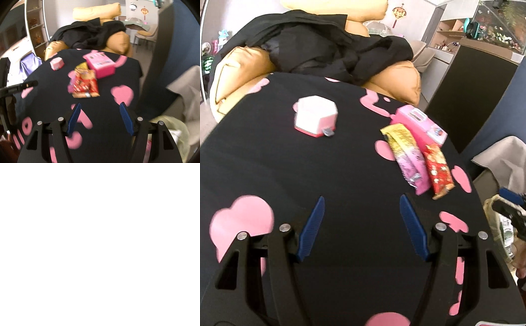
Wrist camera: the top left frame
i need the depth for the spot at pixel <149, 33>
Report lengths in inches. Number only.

50.6

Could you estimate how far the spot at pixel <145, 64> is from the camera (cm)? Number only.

134.4

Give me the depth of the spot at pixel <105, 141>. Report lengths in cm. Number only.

13.4

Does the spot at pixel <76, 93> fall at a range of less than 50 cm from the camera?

Yes.

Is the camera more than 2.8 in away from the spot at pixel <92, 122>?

Yes.

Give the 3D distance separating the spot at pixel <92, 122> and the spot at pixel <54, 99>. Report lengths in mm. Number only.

138

